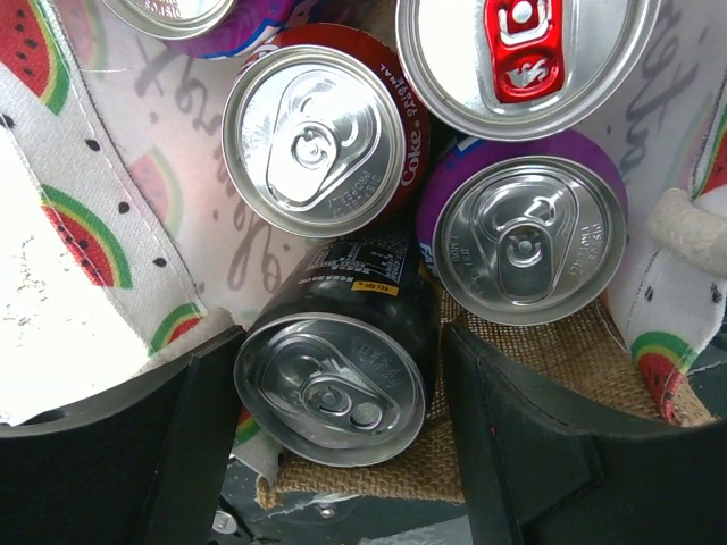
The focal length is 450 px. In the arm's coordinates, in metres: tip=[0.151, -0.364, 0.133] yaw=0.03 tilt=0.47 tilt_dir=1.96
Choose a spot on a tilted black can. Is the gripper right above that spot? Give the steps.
Tilted black can: at (335, 386)
Where the gripper would land: (346, 333)
Offset right in the image ≈ 0.005 m (as if seen from straight overhead; perspective puts the point's pixel left of the landing spot)
Offset up in the image ≈ 0.005 m (as if seen from straight overhead; perspective puts the point's pixel below the landing spot)
Image right, in the arm's axes = (cos(yaw), sin(yaw)) = (cos(0.03), sin(0.03)) = (1.000, 0.030)
Image up, in the arm's axes = (-sin(yaw), cos(yaw)) = (-0.030, 1.000)
Move = offset right * image right + offset up * image up = 0.005 * (1.000, 0.030) + 0.005 * (-0.030, 1.000) = (0.005, 0.005) m
Target = tip + move = (0.151, -0.364) + (0.005, 0.005) = (0.156, -0.359) m
Distance to move = sqrt(0.005^2 + 0.005^2) = 0.007 m
Lined up (within 0.02 m)? 0.007 < 0.02, so yes
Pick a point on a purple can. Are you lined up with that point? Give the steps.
Purple can: at (528, 239)
Where the gripper would land: (346, 333)
Offset right in the image ≈ 0.054 m
Offset up in the image ≈ 0.035 m
Image right, in the arm's axes = (cos(yaw), sin(yaw)) = (cos(0.03), sin(0.03)) = (1.000, 0.030)
Image up, in the arm's axes = (-sin(yaw), cos(yaw)) = (-0.030, 1.000)
Move = offset right * image right + offset up * image up = 0.054 * (1.000, 0.030) + 0.035 * (-0.030, 1.000) = (0.053, 0.037) m
Target = tip + move = (0.151, -0.364) + (0.053, 0.037) = (0.204, -0.327) m
Distance to move = sqrt(0.053^2 + 0.037^2) = 0.065 m
Lined up (within 0.02 m)? 0.065 >= 0.02, so no
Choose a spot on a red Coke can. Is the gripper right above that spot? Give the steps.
Red Coke can: at (312, 136)
Where the gripper would land: (346, 333)
Offset right in the image ≈ -0.008 m
Offset up in the image ≈ 0.062 m
Image right, in the arm's axes = (cos(yaw), sin(yaw)) = (cos(0.03), sin(0.03)) = (1.000, 0.030)
Image up, in the arm's axes = (-sin(yaw), cos(yaw)) = (-0.030, 1.000)
Move = offset right * image right + offset up * image up = -0.008 * (1.000, 0.030) + 0.062 * (-0.030, 1.000) = (-0.010, 0.062) m
Target = tip + move = (0.151, -0.364) + (-0.010, 0.062) = (0.141, -0.302) m
Distance to move = sqrt((-0.010)^2 + 0.062^2) = 0.063 m
Lined up (within 0.02 m)? 0.063 >= 0.02, so no
